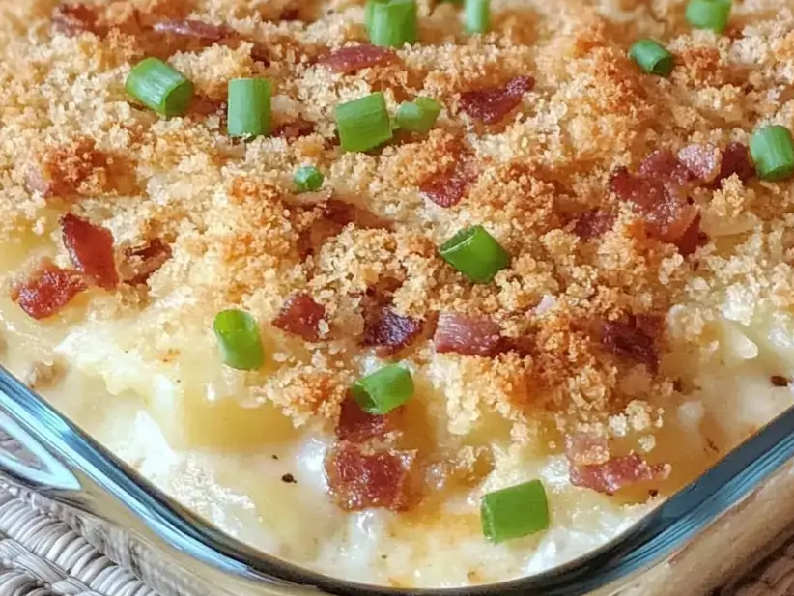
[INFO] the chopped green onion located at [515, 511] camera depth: 357 millimeters
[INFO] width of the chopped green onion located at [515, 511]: 8 millimeters
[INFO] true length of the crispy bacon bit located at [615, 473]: 17 millimeters
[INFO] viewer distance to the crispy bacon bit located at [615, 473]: 359 millimeters
